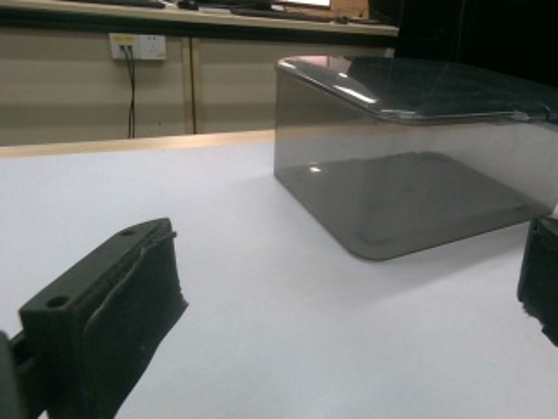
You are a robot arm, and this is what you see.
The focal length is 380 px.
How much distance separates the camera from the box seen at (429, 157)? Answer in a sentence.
The box seen at (429, 157) appears at a camera distance of 22.3 cm.
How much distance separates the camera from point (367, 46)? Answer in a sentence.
Point (367, 46) appears at a camera distance of 127.4 cm.
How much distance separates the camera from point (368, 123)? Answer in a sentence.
Point (368, 123) appears at a camera distance of 21.9 cm.
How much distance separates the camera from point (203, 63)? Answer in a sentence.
Point (203, 63) appears at a camera distance of 144.8 cm.
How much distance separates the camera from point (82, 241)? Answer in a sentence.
Point (82, 241) appears at a camera distance of 25.9 cm.
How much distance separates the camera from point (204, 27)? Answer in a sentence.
Point (204, 27) appears at a camera distance of 104.0 cm.
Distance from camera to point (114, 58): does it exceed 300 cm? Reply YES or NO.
NO
